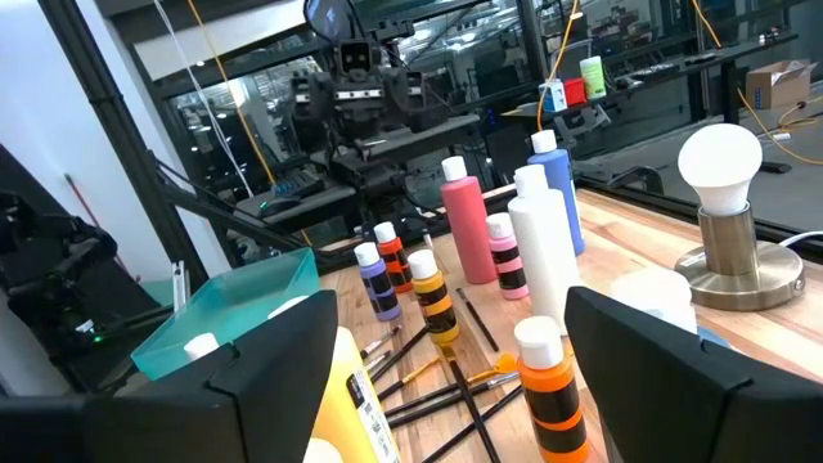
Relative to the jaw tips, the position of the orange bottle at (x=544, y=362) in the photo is lower.
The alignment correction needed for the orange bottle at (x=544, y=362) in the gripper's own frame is 63 mm right and 104 mm down.
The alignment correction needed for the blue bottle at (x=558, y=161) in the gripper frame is 156 mm right and 41 mm down.
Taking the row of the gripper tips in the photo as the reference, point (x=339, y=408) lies below it.
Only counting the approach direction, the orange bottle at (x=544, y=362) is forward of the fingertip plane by 109 mm.
